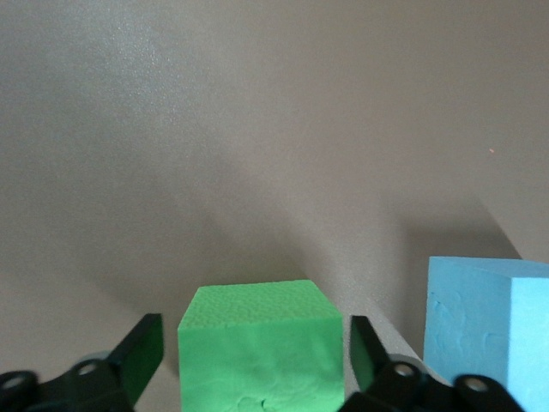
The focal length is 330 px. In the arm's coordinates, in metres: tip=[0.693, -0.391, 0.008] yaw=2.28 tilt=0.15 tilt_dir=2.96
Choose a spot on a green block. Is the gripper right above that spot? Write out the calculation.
Green block: at (259, 348)
Where the gripper would land: (256, 335)
Offset right in the image ≈ -0.002 m
Offset up in the image ≈ 0.013 m (measured parallel to the ground, though from here the point appears below the landing spot)
Image right, in the arm's axes = (cos(yaw), sin(yaw)) = (cos(2.28), sin(2.28)) = (-0.651, 0.759)
Image up, in the arm's axes = (-sin(yaw), cos(yaw)) = (-0.759, -0.651)
Move = offset right · image right + offset up · image up = -0.002 · (-0.651, 0.759) + 0.013 · (-0.759, -0.651) = (-0.009, -0.010) m
Goal = tip + move = (0.693, -0.391) + (-0.009, -0.010) = (0.684, -0.401) m
Distance to move = √((-0.009)² + (-0.010)²) = 0.013 m
Lined up (within 0.02 m)? 0.013 < 0.02, so yes
